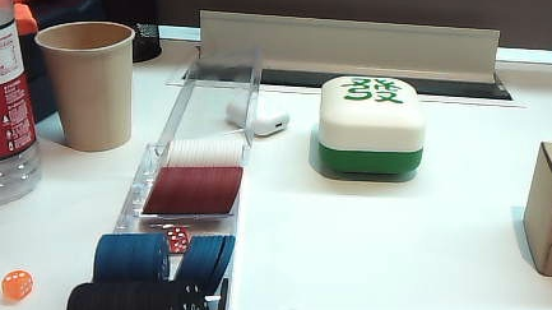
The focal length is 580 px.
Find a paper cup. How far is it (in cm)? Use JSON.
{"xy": [88, 55], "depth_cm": 44.4}
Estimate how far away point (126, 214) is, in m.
0.39
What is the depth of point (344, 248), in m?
0.39
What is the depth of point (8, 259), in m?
0.36
